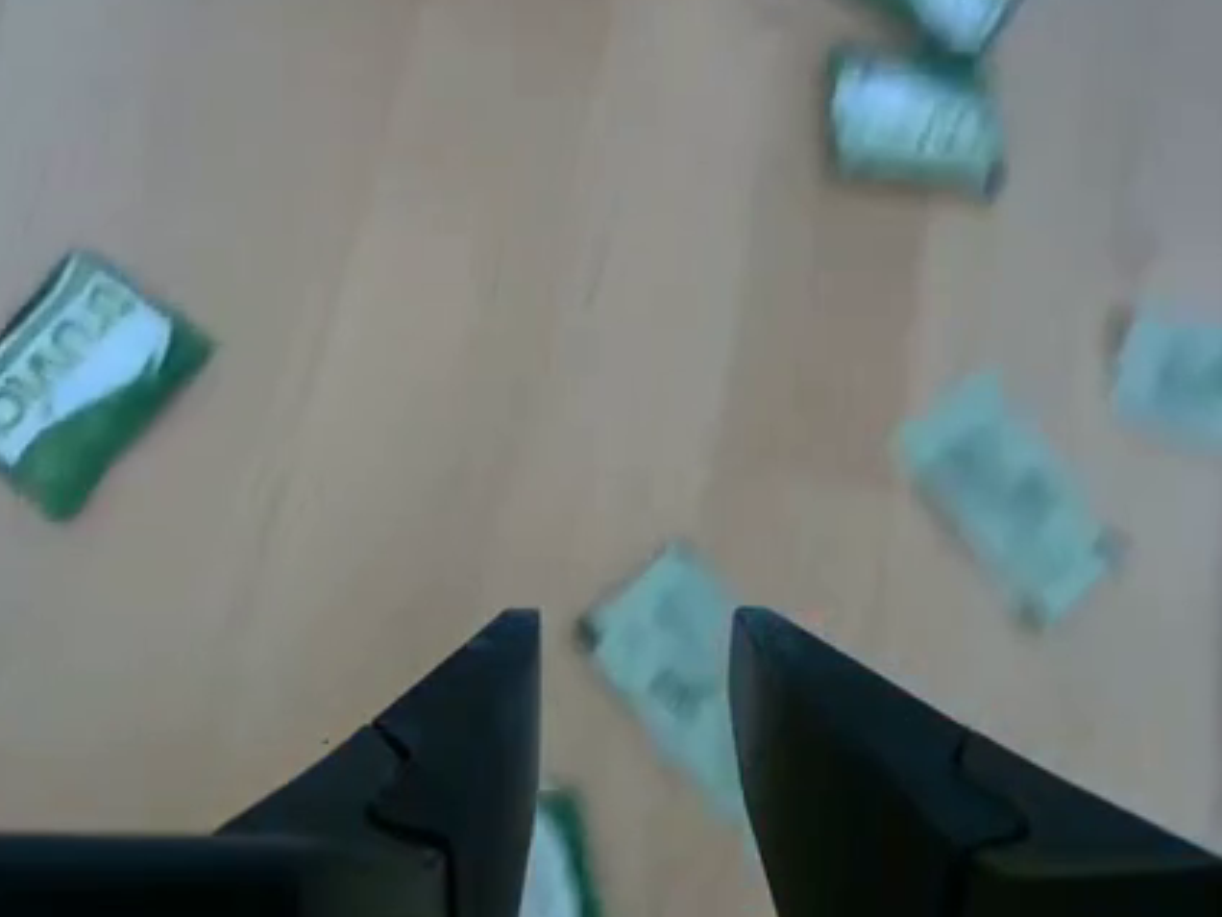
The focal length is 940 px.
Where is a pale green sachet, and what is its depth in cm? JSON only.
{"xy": [989, 477], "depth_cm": 23.6}
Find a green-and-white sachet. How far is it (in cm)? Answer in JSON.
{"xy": [99, 353], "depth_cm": 20.6}
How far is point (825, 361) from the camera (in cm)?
23.5
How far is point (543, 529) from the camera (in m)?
0.214
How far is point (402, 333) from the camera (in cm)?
21.8
